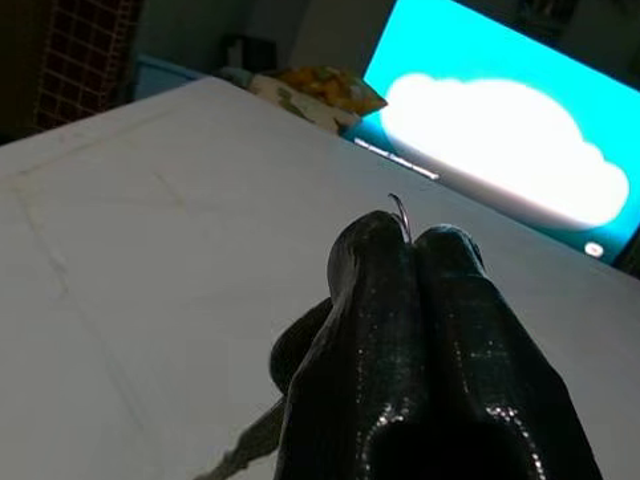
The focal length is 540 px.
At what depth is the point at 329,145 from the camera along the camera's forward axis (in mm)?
707

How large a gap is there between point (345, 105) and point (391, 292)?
4.236 ft

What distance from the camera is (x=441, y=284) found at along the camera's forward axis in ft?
0.239

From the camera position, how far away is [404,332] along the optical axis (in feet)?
0.213

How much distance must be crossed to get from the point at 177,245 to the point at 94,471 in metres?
0.165

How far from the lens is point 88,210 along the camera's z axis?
0.337 m

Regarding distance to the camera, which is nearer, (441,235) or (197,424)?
(441,235)

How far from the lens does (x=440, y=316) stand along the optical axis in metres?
0.068

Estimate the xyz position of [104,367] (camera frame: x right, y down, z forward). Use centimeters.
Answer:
(-9.3, 5.5, 23.8)

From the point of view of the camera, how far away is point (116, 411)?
221 millimetres

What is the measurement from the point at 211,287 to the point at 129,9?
0.991m

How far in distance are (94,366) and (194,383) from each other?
1.68 inches

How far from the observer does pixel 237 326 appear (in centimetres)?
29.5

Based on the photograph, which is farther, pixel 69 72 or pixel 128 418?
pixel 69 72

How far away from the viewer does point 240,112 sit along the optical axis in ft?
2.214

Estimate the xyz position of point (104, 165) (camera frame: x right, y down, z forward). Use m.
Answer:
(-0.154, -0.054, 0.394)

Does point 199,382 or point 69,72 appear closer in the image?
point 199,382
